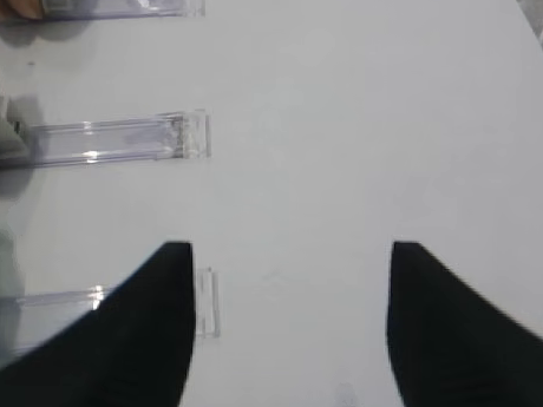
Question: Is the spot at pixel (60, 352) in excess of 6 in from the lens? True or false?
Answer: false

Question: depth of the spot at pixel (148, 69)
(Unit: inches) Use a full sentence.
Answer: The z-distance from the camera to the spot at pixel (148, 69) is 17.7 in.

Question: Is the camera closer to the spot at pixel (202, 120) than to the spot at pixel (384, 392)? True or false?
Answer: false

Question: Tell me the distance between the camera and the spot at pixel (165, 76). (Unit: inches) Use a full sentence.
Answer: Looking through the camera, the spot at pixel (165, 76) is about 17.5 in away.

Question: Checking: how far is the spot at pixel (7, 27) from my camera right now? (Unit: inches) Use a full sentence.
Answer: From where the picture was taken, the spot at pixel (7, 27) is about 18.6 in away.

